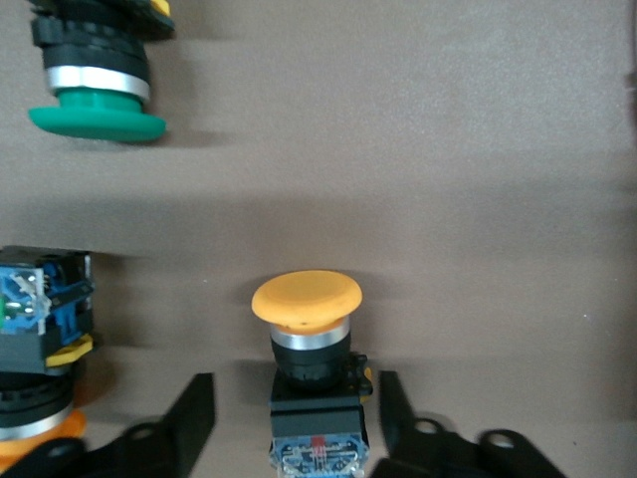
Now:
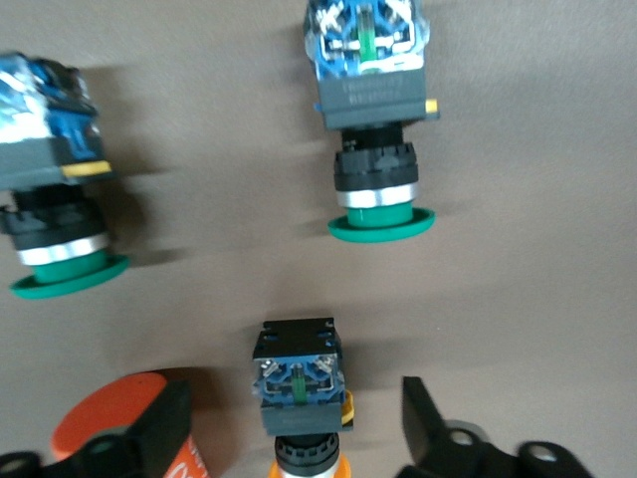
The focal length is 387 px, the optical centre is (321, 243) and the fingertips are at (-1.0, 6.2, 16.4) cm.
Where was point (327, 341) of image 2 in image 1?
[51, 262]
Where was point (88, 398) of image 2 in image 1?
out of view
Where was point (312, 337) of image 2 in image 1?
[36, 258]
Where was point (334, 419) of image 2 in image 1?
[36, 355]
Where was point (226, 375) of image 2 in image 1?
out of view
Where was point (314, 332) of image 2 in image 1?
[44, 254]
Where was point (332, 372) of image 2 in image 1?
[36, 294]
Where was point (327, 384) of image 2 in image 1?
[29, 309]
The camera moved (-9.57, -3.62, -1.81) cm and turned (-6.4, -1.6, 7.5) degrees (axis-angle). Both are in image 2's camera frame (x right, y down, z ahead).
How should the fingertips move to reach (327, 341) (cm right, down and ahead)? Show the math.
In image 1: (51, 262)
Lens distortion: small
Corrected for the turn = (51, 262) rotated by (6.4, 1.6, -7.5) degrees = (70, 253)
Parallax in x = 70 - 327 = -257 px
Pixels from centre = 70 - 321 = -251 px
Depth = (focal length * move right - pixels from centre * move ahead) / parallax = (387 * (-9.57) - (-251) * (-1.81)) / (-257) = (-3703.59 - 454.31) / (-257) = -4157.9 / (-257) = 16.2 cm
Right of the camera = (x - centre x) * depth / focal length = (327 - 321) * 16.2 / 387 = 0.3 cm
Down from the camera = (y - centre y) * depth / focal length = (341 - 243) * 16.2 / 387 = 4.1 cm
From the fingertips = (right, down, depth) - fingertips = (0.3, 4.1, 16.2) - (-1.0, 6.2, 16.4) = (1.3, -2.1, -0.2) cm
Would the fingertips close on that exact spot? no
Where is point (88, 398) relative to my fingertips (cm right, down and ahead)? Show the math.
In image 1: out of view, so can't triangulate
Estimated depth ≈ 17.2 cm
Right of the camera ≈ -10.5 cm
Down from the camera ≈ 7.0 cm
From the fingertips = (right, down, depth) - fingertips = (-10.5, 7.0, 17.2) - (-1.0, 6.2, 16.4) = (-9.5, 0.8, 0.8) cm
Would the fingertips close on that exact spot? no
